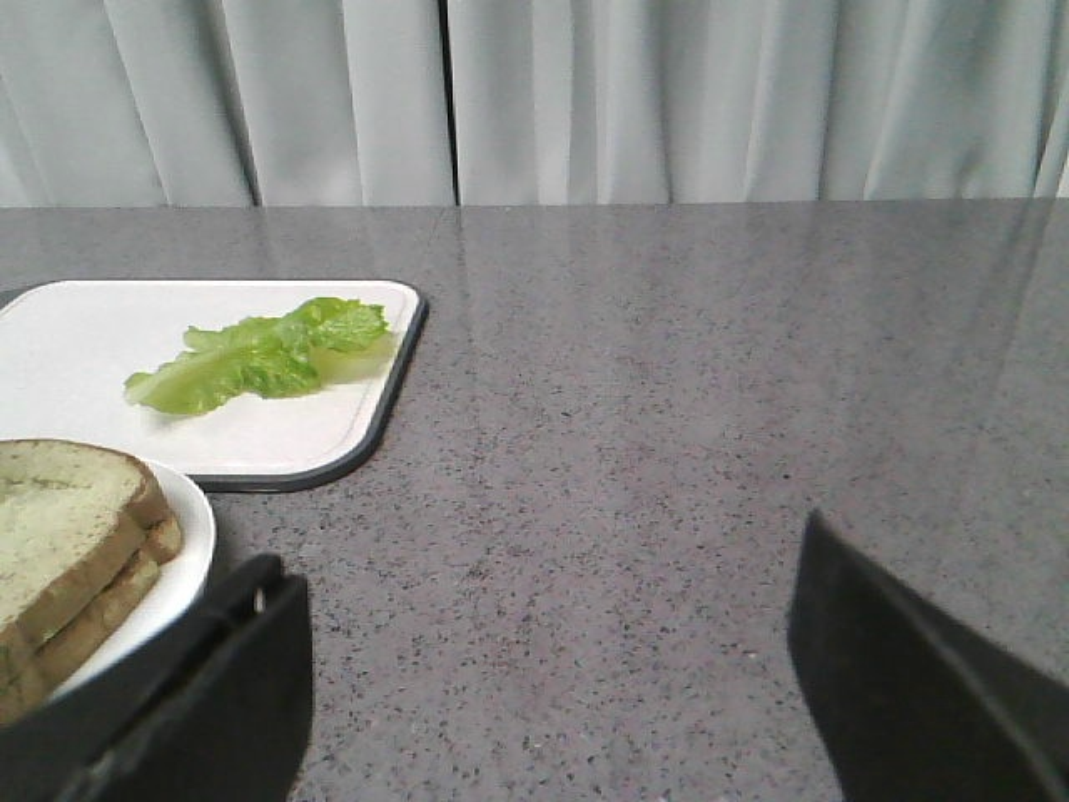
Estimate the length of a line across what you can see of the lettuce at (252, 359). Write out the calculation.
Physical span ≈ 15.0 cm
Endpoints: (125, 390), (385, 328)
Span in the image = √((385 − 125)² + (390 − 328)²) = 267 px
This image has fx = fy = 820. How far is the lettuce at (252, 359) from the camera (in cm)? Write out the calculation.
Depth = focal length × physical span / span in the image = 820 × 15.0 / 267 = 46.1 cm
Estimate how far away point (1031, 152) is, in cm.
73.8
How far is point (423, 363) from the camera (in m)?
0.535
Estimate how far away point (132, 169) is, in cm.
78.5
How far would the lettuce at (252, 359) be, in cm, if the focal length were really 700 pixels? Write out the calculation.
Depth = focal length × physical span / span in the image = 700 × 15.0 / 267 = 39.3 cm
